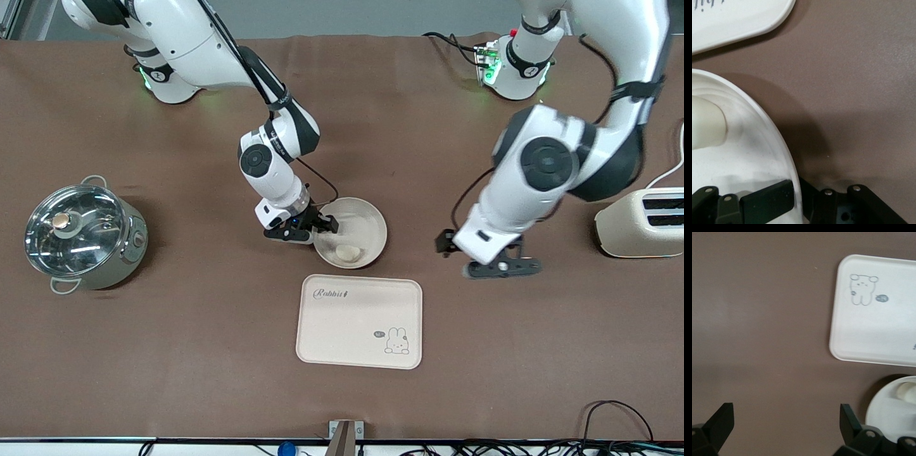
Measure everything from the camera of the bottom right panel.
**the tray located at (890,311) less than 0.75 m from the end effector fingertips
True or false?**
True

